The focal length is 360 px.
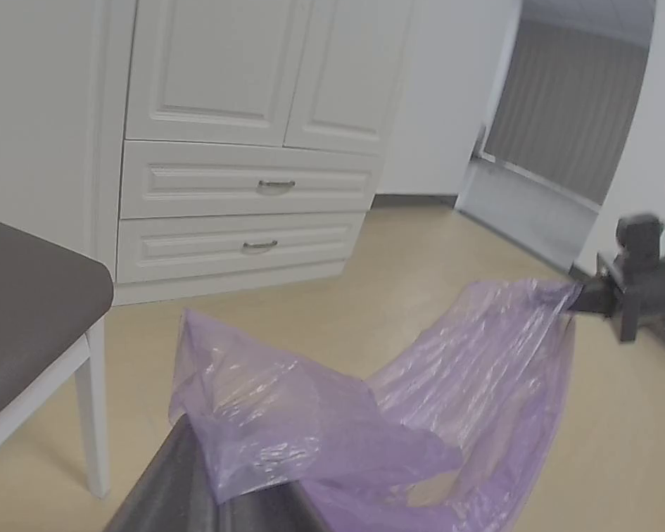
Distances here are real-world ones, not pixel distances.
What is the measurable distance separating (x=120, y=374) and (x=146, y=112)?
1.832 feet

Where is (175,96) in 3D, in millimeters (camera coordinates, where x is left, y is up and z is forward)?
(303, 347, 640)

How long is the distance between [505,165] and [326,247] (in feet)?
21.143

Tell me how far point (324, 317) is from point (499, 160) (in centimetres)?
670.8

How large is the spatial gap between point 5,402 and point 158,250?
700mm

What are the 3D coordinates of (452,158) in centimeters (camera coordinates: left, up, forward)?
(-84.4, 70.4, 248.2)

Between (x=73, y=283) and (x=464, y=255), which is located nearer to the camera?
(x=73, y=283)

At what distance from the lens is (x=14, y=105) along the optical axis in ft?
1.434

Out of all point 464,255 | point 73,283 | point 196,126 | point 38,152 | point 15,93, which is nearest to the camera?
point 73,283

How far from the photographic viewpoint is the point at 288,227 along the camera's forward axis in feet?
3.424

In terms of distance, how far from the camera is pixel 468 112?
234.4 cm

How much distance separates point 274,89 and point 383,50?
14.59 inches

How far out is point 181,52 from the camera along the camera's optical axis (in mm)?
600

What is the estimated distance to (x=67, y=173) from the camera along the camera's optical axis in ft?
1.876

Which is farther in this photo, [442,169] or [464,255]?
[442,169]

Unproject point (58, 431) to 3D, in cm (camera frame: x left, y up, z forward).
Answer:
(46.3, -31.9, 50.2)

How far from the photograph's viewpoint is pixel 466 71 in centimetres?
212.1

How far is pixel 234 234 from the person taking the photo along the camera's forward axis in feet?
3.070

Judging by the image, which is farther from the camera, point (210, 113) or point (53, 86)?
point (210, 113)

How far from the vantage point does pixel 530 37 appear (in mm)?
5585

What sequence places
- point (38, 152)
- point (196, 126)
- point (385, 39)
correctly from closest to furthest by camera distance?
1. point (38, 152)
2. point (196, 126)
3. point (385, 39)

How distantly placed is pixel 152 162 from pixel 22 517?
70.5 centimetres

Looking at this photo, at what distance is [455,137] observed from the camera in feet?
7.815
